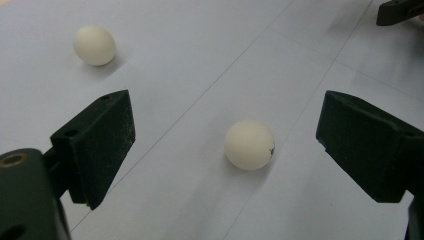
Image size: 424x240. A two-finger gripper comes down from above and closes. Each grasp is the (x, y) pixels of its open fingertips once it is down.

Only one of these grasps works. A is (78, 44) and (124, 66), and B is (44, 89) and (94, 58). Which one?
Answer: A

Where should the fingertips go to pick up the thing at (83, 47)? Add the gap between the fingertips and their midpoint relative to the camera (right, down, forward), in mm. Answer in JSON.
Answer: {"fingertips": [[75, 68], [119, 40]], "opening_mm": 57, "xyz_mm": [-124, -72, 236]}

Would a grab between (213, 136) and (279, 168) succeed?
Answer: Yes

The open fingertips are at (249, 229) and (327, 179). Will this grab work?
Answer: No

